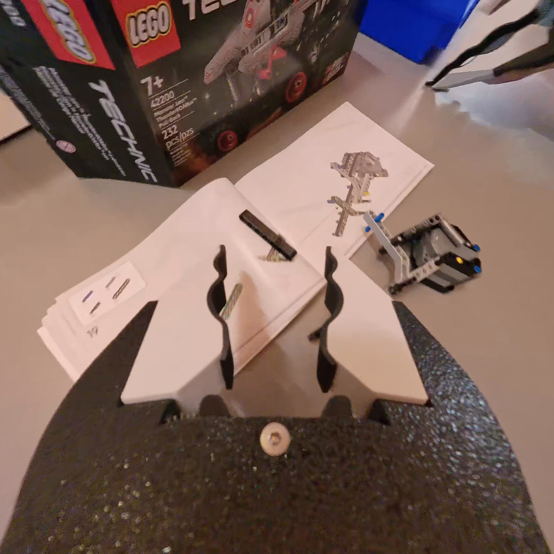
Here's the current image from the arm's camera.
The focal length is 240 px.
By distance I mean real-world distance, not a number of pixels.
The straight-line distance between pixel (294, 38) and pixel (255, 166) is eleven centimetres.
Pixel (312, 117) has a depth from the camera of twenty-eight centimetres.
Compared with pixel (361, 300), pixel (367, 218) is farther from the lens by twelve centimetres.
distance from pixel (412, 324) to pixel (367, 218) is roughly fifteen centimetres
